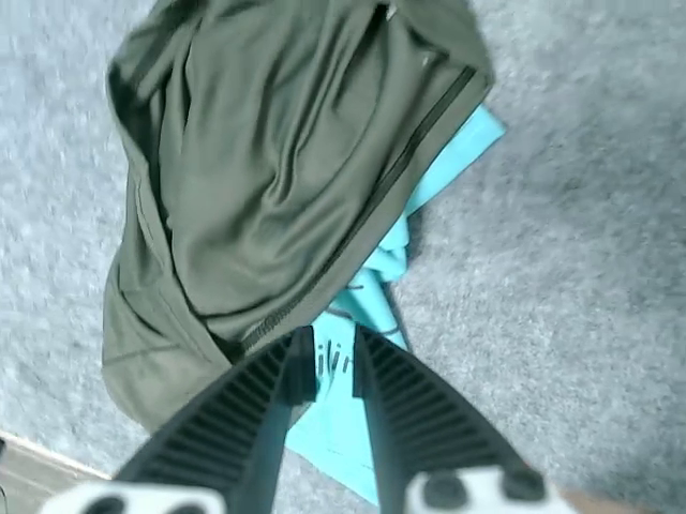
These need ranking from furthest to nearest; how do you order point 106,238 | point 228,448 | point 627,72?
point 106,238 > point 627,72 > point 228,448

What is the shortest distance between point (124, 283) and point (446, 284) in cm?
17.5

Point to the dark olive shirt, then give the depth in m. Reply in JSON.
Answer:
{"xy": [268, 162], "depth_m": 0.227}

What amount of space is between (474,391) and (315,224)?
4.95 inches

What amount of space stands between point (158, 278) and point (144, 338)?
51 millimetres

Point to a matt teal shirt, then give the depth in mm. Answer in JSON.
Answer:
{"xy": [349, 413], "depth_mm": 261}

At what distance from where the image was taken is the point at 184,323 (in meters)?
0.24

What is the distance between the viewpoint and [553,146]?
24.2 centimetres

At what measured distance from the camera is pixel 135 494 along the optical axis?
0.07 m

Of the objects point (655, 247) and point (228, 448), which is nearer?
point (228, 448)

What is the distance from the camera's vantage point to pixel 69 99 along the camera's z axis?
29.8 cm

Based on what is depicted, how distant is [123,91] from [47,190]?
0.305 ft

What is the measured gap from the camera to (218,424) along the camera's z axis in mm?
94

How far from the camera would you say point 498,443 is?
84 mm

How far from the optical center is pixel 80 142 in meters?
0.30

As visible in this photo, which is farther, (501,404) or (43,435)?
(43,435)

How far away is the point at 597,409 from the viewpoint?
248 millimetres

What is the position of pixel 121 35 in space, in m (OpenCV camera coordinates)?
(-0.130, -0.132, 0.287)

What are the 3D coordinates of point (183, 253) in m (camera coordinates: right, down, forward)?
(-0.076, -0.003, 0.232)
